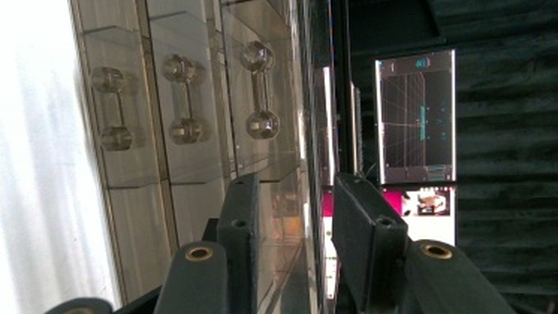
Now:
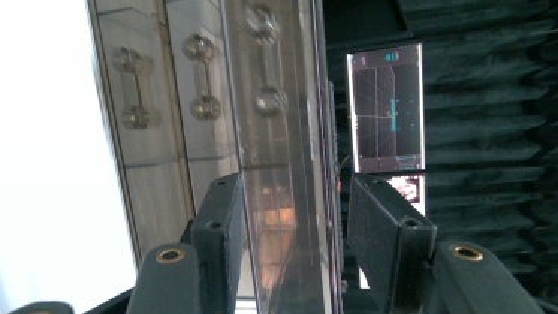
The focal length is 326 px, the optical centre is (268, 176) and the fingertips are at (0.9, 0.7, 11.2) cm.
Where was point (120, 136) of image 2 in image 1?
[104, 157]
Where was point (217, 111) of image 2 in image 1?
[199, 134]
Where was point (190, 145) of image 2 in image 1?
[172, 168]
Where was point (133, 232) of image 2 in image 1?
[117, 254]
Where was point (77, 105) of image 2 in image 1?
[56, 126]
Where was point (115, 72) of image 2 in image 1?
[97, 92]
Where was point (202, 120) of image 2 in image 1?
[181, 144]
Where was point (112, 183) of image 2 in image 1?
[95, 204]
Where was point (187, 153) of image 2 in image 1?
[170, 175]
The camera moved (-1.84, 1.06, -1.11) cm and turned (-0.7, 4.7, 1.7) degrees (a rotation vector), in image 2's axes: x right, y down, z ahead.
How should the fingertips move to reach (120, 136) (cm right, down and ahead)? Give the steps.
In image 1: (104, 157)
Lens distortion: small
With the camera's turn undone = (104, 157) rotated by (0.7, -4.7, -1.7) degrees = (68, 158)
Disparity in x = 68 - 120 = -52 px
Pixels from centre = 68 - 268 = -200 px
Depth = (focal length × move right - pixels from centre × move ahead) / disparity = (326 × (-1.84) - (-200) × (-1.11)) / (-52) = (-599.84 - 222) / (-52) = -821.84 / (-52) = 15.8 cm
Right of the camera = (x - centre x) × depth / focal length = (120 - 268) × 15.8 / 326 = -7.2 cm
Down from the camera = (y - centre y) × depth / focal length = (136 - 176) × 15.8 / 326 = -1.9 cm
From the fingertips = (right, down, depth) - fingertips = (-7.2, -1.9, 15.8) - (0.9, 0.7, 11.2) = (-8.1, -2.6, 4.6) cm
Between the fingers? no
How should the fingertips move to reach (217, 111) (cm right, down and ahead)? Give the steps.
In image 1: (199, 134)
Lens distortion: small
With the camera's turn undone = (199, 134) rotated by (0.7, -4.7, -1.7) degrees = (169, 132)
Disparity in x = 169 - 217 = -48 px
Pixels from centre = 169 - 268 = -99 px
Depth = (focal length × move right - pixels from centre × move ahead) / disparity = (326 × (-1.84) - (-99) × (-1.11)) / (-48) = (-599.84 - 109.89) / (-48) = -709.73 / (-48) = 14.8 cm
Right of the camera = (x - centre x) × depth / focal length = (217 - 268) × 14.8 / 326 = -2.3 cm
Down from the camera = (y - centre y) × depth / focal length = (111 - 176) × 14.8 / 326 = -3.0 cm
From the fingertips = (right, down, depth) - fingertips = (-2.3, -3.0, 14.8) - (0.9, 0.7, 11.2) = (-3.2, -3.7, 3.6) cm
Between the fingers? no
